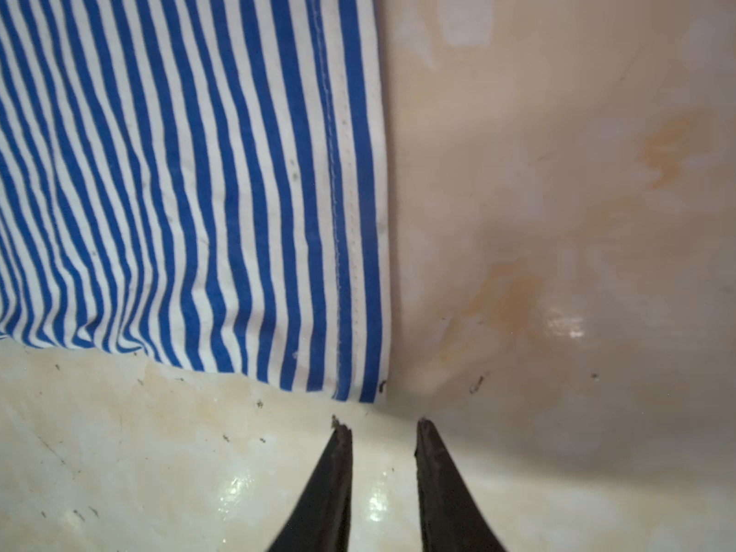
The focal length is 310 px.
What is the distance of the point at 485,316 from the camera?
0.088 m

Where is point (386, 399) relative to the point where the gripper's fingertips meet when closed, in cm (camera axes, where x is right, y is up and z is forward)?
(0.3, 0.8, 0.9)

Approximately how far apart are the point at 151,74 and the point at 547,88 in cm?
11.4

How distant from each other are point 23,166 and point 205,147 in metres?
0.083

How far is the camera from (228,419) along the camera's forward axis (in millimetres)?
129

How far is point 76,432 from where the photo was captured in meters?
0.161

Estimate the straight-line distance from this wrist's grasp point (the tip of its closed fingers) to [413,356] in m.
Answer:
0.026

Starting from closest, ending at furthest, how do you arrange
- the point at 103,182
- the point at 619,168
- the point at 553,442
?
the point at 619,168
the point at 553,442
the point at 103,182

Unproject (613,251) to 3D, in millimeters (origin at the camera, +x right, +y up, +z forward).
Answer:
(62, 6, 75)

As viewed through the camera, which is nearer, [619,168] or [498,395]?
[619,168]

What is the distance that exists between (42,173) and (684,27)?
0.198 meters

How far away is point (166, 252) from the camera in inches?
4.48

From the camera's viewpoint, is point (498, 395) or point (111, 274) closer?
point (498, 395)

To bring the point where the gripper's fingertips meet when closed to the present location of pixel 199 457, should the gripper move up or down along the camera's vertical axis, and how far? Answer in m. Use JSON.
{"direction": "down", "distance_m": 0.026}

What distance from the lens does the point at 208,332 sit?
118mm

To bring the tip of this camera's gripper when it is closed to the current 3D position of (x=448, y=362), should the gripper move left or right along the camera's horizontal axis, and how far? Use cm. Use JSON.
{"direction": "right", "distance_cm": 2.1}

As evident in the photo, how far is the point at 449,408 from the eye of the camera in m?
0.099

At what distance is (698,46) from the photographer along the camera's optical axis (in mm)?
60

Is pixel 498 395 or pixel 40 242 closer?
pixel 498 395

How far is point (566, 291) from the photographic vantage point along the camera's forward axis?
8.0 cm

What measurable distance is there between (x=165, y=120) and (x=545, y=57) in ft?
0.362

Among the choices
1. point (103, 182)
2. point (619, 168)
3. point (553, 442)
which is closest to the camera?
point (619, 168)

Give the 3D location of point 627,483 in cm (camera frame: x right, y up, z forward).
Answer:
(7.6, -5.7, 8.9)

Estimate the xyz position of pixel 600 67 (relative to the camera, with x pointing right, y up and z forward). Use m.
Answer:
(0.053, 0.044, 0.066)

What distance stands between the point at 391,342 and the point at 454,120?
0.063 metres

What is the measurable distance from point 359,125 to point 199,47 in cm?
5.3

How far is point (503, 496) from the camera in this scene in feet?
0.337
